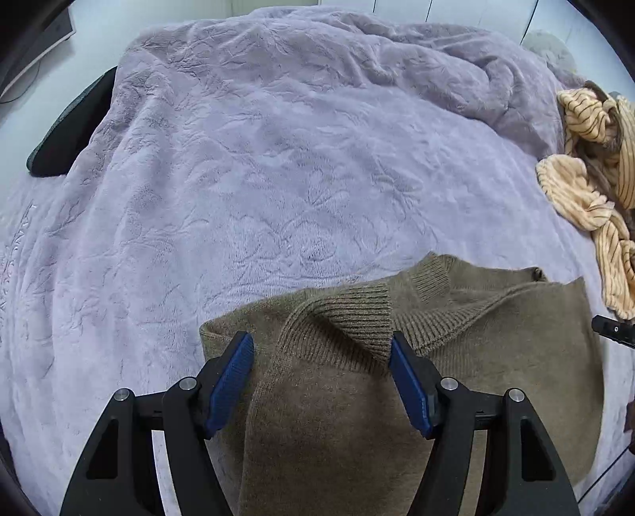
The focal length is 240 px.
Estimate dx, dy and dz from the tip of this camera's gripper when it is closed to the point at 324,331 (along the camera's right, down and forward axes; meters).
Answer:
(0.003, -0.002, 0.001)

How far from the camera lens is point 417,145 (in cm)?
23.7

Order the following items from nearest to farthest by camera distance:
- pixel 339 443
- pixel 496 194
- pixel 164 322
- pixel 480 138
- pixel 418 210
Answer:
1. pixel 339 443
2. pixel 164 322
3. pixel 418 210
4. pixel 496 194
5. pixel 480 138

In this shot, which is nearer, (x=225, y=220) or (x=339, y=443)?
(x=339, y=443)

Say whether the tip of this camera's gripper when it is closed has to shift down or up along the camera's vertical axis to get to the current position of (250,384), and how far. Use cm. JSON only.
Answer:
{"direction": "down", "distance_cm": 2.7}

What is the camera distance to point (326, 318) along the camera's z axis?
5.13 inches

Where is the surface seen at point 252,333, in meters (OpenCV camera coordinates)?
(-0.039, 0.037, 0.136)

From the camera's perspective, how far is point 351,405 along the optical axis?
0.119 meters

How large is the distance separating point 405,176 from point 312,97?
16.3cm

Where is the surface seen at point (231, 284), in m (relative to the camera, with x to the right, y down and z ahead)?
(-0.059, 0.009, 0.157)

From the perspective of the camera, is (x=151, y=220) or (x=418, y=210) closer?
(x=151, y=220)

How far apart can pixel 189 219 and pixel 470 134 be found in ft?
1.286

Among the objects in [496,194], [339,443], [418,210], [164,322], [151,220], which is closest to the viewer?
[339,443]

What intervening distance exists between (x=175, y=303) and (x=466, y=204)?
0.271 m

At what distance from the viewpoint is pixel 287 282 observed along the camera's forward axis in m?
0.163

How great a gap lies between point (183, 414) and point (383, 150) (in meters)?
0.258

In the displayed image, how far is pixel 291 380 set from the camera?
12.1 centimetres

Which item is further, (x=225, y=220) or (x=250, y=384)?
(x=225, y=220)

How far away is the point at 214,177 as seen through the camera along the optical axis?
0.188 meters

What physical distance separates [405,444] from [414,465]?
0.019 meters

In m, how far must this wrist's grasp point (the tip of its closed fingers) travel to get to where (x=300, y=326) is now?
0.011

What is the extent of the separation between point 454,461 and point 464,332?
0.126 meters

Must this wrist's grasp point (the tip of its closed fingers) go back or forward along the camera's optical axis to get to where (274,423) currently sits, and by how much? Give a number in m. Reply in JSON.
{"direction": "back", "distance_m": 0.022}

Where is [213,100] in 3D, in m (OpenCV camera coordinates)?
(-0.132, -0.212, 0.231)

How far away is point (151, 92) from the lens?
7.38 inches

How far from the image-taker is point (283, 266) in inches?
6.55

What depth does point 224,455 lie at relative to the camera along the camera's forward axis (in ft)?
0.350
